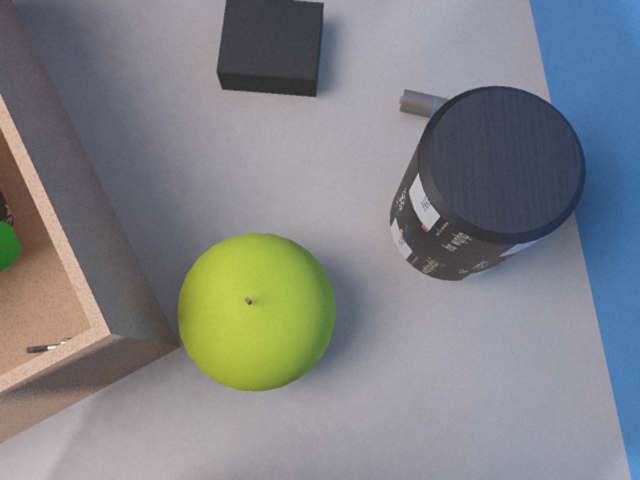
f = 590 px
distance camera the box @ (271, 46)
Approx. 0.360 metres
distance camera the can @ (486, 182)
Approx. 0.252 metres
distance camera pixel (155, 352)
Approx. 0.317 metres
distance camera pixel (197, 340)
Approx. 0.280 metres
